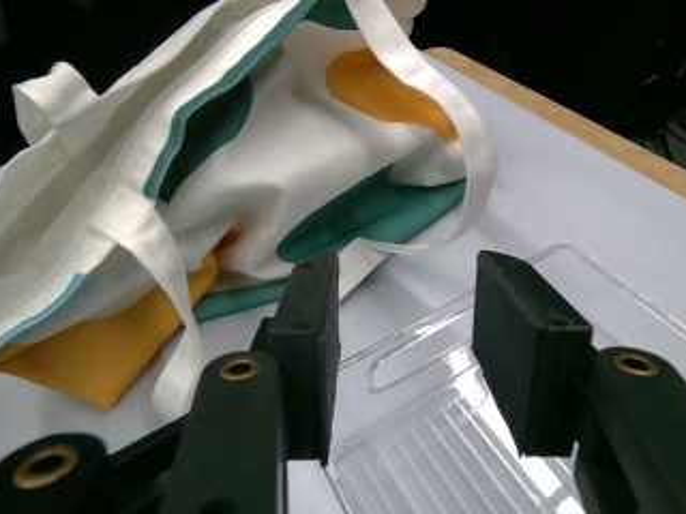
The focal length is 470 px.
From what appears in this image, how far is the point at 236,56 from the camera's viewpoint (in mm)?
239

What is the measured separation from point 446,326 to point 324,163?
129 mm

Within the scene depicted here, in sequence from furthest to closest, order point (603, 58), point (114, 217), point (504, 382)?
point (603, 58), point (114, 217), point (504, 382)

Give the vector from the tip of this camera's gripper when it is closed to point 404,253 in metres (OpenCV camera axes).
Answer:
(0.029, -0.009, 0.215)

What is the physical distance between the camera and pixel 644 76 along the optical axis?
4.530ft

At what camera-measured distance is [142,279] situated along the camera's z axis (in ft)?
0.87

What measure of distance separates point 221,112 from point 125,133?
0.05 meters

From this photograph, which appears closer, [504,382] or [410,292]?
[504,382]

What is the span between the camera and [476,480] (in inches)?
9.14

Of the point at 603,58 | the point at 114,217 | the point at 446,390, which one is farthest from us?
the point at 603,58

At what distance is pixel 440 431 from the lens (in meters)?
0.25

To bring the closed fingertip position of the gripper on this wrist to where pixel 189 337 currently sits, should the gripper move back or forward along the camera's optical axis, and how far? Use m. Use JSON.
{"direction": "forward", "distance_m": 0.134}

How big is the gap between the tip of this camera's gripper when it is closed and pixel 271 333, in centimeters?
4.6

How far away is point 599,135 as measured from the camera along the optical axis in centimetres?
44.2

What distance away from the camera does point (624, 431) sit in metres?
0.05

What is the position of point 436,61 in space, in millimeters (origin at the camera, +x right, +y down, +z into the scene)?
(116, -243, 571)

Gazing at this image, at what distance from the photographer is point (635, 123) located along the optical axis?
4.806 ft

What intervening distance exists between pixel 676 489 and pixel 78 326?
0.29 meters

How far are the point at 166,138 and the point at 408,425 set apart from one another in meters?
0.20

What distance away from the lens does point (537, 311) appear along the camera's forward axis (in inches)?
2.87

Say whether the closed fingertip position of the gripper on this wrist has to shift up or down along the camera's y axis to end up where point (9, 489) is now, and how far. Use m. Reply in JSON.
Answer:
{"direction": "down", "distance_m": 0.018}

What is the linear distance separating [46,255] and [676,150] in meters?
1.80

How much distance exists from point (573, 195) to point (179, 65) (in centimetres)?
30.7

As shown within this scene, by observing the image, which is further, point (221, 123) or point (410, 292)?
point (410, 292)

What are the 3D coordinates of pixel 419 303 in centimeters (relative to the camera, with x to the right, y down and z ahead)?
(5.2, 3.1, 31.4)

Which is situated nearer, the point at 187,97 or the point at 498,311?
the point at 498,311

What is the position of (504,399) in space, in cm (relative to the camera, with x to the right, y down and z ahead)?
(2.9, 2.6, 8.3)
